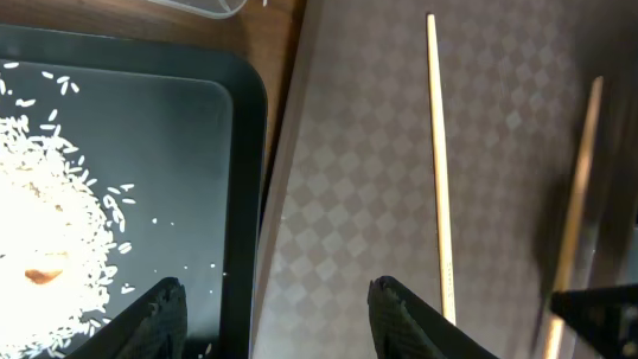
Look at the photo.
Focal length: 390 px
How far forward is the black tray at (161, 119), measured from the fingertips along where the gripper points, in cm? Answer in JSON.

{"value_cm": 13.0}

Determine the left-right offset of the black tray from the fingertips. Use cm. Answer in JSON. Use signs: + is left.

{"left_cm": 6.1}

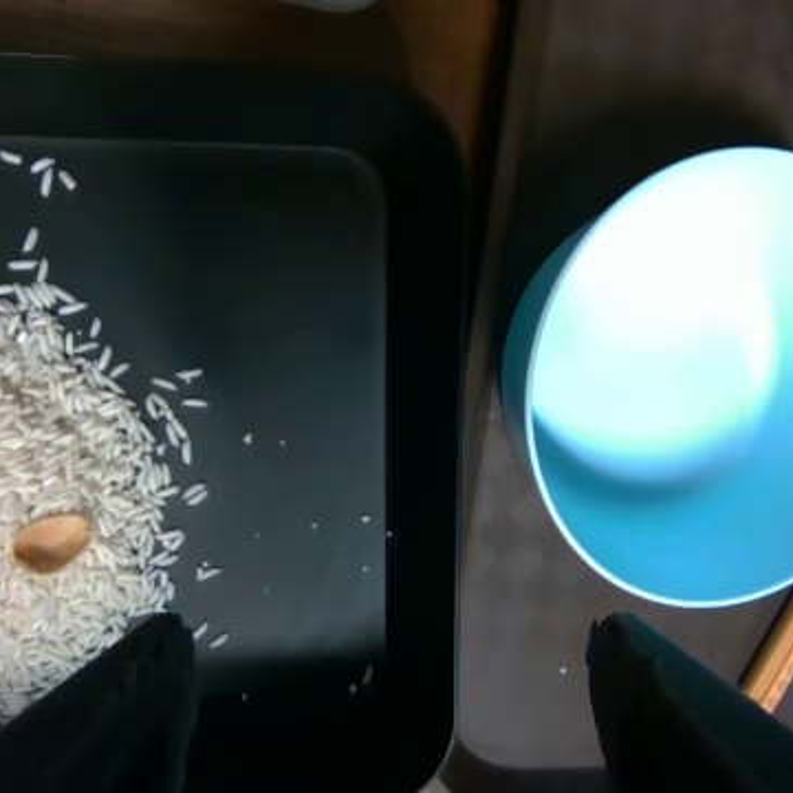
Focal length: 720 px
How far forward is the black tray at (254, 230), measured from the fingertips along where the gripper points, in cm? Answer in JSON.

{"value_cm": 12.4}

Determine the left-right offset of the black tray at (254, 230) from the fingertips. Use cm. Answer in JSON. Count left as positive.

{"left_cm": 3.6}

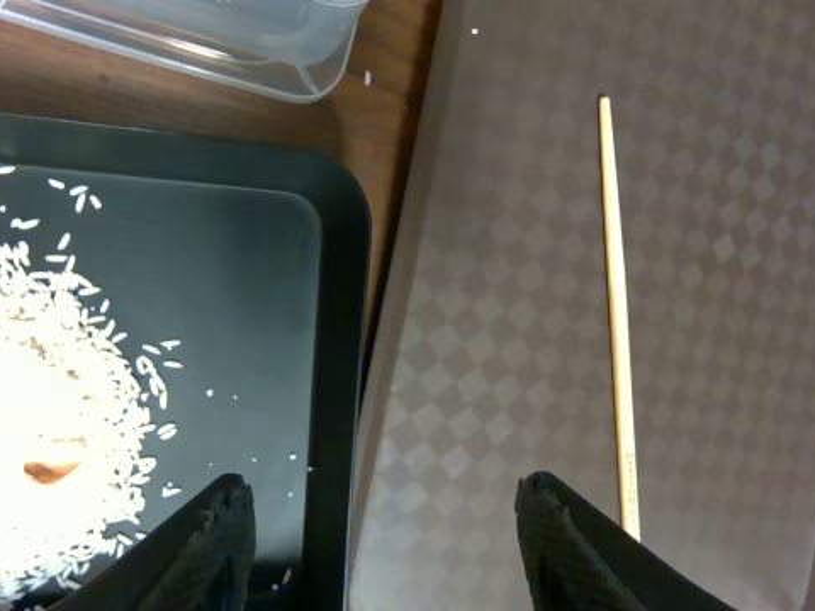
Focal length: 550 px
How far forward is the black tray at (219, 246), measured from the fingertips along where the gripper points, in cm? Answer in JSON.

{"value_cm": 13.0}

Determine the left-right offset of the black tray from the fingertips. Use cm. Answer in JSON. Positive means left.

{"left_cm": 6.1}

